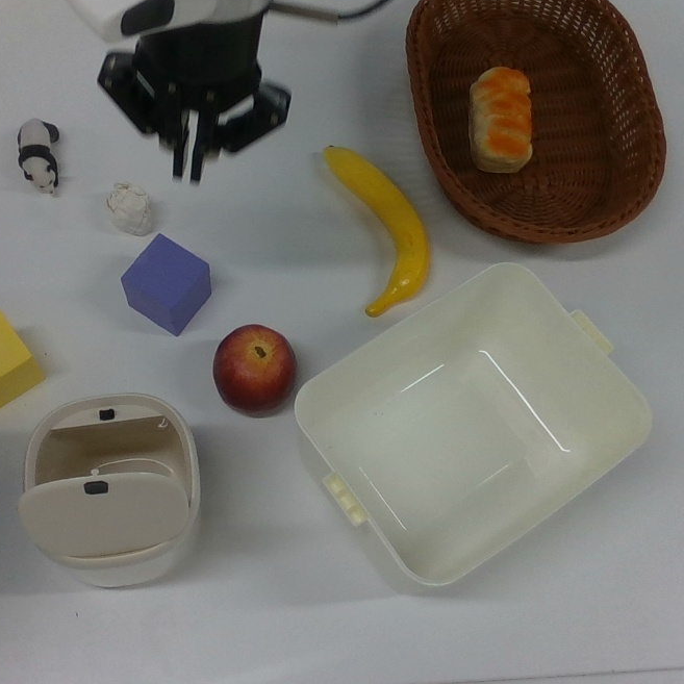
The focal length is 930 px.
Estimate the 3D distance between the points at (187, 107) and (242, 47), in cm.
8.1
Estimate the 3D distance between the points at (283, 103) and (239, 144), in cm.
4.4
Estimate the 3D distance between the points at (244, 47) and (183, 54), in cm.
3.7
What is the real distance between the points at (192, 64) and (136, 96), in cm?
8.9
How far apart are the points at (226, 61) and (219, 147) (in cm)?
10.6
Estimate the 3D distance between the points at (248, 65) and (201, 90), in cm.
4.4
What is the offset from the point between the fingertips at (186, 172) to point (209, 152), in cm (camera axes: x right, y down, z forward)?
2.0, -0.8, -4.2
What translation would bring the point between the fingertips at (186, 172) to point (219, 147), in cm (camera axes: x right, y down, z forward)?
2.6, -1.2, -4.0
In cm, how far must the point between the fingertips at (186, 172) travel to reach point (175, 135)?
5.2
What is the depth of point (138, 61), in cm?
59.2
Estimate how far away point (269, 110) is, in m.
0.61
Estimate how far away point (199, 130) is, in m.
0.63
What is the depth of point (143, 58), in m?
0.59
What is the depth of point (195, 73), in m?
0.56
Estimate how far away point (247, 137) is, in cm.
63.1
